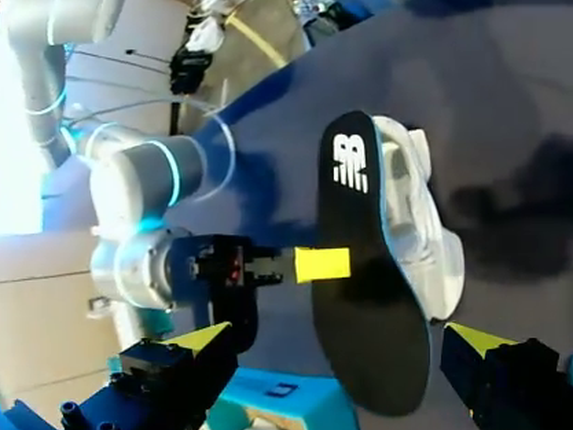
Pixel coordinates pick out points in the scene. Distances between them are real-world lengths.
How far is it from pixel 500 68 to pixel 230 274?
1.463 feet

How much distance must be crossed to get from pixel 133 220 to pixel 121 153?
0.09 metres

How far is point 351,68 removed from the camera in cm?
46.5

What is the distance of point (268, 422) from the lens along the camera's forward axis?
0.62 metres

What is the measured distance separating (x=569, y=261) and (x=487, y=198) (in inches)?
6.20

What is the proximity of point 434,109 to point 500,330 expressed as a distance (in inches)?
13.73

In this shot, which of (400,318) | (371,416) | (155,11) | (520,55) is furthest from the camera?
(155,11)

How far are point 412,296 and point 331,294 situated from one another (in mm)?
64

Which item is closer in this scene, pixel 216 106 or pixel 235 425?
pixel 235 425

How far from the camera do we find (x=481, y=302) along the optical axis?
13.14 inches

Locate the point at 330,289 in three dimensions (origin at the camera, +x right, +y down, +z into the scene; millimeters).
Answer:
(33, 58, 219)

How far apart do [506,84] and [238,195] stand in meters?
0.57

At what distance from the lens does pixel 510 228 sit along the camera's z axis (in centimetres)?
30.8

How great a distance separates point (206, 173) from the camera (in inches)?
29.13

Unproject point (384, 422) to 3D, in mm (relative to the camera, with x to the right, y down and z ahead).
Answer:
(167, 399, 429)

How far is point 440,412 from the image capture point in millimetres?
361

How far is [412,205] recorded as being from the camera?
303mm

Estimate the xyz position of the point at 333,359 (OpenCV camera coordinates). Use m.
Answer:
(0.034, 0.118, 0.214)

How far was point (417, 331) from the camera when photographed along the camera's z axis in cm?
17.5

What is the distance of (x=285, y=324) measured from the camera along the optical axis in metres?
0.57

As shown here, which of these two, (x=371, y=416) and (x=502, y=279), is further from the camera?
(x=371, y=416)

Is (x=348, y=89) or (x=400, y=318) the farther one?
(x=348, y=89)

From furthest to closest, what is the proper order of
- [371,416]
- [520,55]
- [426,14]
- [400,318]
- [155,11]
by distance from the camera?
[155,11] > [371,416] > [426,14] > [520,55] > [400,318]
